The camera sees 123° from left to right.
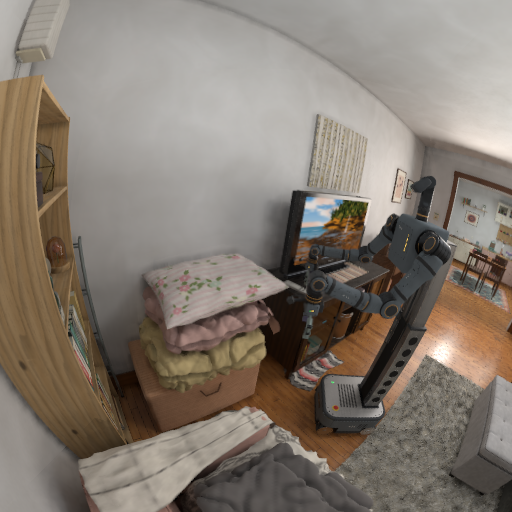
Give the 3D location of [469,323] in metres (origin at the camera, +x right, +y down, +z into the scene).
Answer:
(3.410, 1.078, 2.626)

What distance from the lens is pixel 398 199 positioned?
121.03 inches

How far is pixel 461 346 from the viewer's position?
7.008ft

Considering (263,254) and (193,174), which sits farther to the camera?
(263,254)

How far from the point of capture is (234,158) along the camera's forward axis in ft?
4.487

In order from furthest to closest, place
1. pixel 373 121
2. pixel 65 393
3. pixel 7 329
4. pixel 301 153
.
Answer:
pixel 373 121 > pixel 301 153 > pixel 65 393 > pixel 7 329

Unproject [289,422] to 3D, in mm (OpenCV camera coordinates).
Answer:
(235, 1167, 1382)

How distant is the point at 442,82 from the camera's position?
1.103 meters

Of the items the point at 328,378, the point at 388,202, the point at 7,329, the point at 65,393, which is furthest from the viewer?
the point at 388,202

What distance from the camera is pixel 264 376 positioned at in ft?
5.849

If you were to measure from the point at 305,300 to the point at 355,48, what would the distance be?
5.705 feet

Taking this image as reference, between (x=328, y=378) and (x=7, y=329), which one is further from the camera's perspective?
(x=328, y=378)

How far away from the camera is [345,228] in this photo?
195.5cm

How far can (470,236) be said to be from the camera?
5539 mm

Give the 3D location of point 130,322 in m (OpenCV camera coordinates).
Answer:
(-0.798, 0.423, 1.335)

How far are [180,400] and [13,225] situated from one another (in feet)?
3.974

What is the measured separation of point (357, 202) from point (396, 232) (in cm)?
99.9

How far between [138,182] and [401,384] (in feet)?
8.425

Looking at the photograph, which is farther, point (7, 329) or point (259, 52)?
point (259, 52)

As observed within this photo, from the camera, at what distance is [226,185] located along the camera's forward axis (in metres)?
1.409

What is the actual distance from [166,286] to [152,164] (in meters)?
0.631

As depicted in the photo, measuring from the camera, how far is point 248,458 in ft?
2.034

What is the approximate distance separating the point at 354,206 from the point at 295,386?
5.205ft
